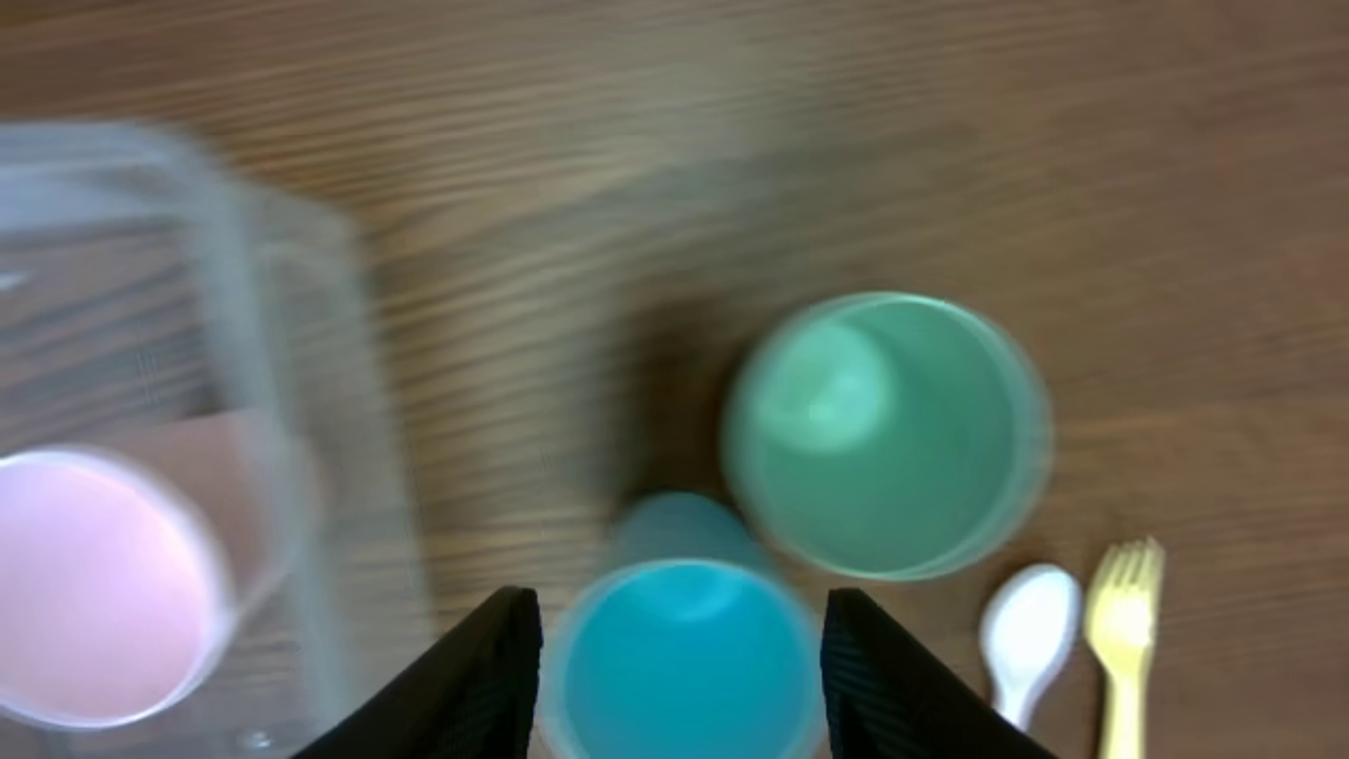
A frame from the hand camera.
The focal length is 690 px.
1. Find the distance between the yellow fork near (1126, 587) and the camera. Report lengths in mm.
~266 mm
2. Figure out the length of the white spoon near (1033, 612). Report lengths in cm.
~5.5 cm
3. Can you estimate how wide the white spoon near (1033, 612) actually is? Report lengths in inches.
~1.4 in
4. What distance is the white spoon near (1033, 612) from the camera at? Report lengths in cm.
~26.2 cm
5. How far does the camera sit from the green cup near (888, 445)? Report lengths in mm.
~248 mm
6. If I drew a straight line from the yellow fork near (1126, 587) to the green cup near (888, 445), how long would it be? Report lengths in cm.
~11.7 cm
